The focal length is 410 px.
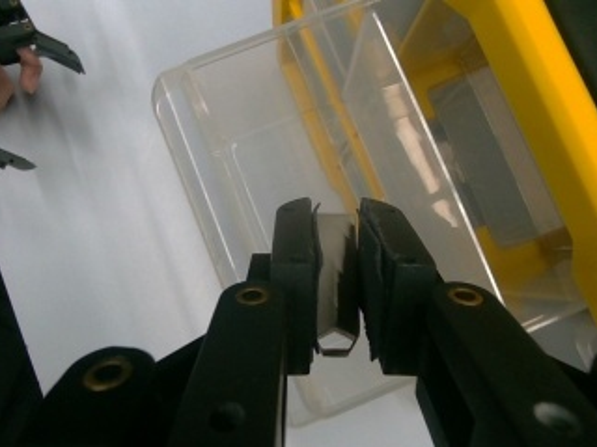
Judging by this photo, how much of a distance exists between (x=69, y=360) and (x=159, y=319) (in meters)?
0.10

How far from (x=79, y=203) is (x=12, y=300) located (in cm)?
11.5

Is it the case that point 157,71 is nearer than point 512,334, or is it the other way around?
point 512,334

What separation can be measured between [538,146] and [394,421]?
0.35 m

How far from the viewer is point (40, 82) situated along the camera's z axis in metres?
0.42

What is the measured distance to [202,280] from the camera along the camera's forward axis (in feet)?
1.34

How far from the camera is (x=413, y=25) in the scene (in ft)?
0.60

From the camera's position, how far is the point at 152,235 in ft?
1.35

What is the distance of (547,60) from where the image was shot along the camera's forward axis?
4.43 inches

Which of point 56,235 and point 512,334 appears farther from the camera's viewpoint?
point 56,235

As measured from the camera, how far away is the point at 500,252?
212mm

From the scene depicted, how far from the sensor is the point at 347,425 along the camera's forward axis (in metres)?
0.40

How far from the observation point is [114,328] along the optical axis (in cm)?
40.1

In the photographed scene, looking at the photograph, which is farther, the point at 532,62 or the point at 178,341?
the point at 178,341

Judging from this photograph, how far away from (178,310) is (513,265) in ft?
1.02

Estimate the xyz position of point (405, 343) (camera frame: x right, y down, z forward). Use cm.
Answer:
(2.1, 2.4, 8.0)

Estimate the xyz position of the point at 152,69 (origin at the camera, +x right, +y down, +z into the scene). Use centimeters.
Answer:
(-15.6, -16.4, 43.1)
